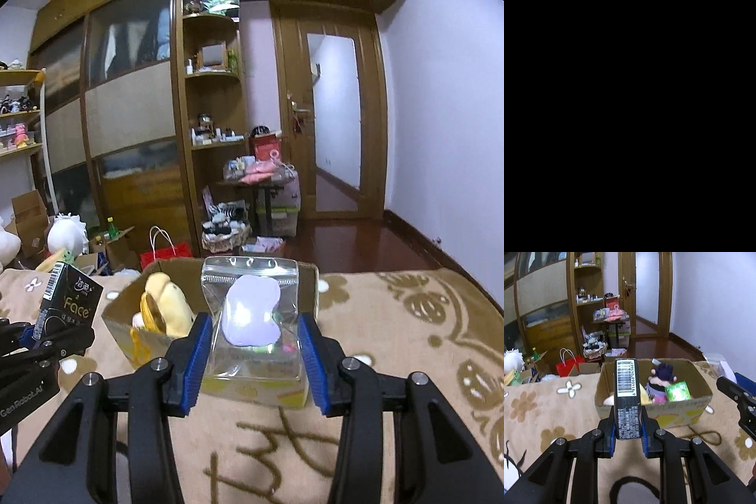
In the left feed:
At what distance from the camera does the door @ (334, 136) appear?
Approximately 1728mm.
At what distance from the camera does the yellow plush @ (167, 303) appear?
Approximately 257mm.
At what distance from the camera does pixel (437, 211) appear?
Approximately 1216mm.
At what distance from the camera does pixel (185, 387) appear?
Approximately 69mm.
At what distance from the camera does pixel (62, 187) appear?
Approximately 1387mm.
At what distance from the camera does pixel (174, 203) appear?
Approximately 1434mm.
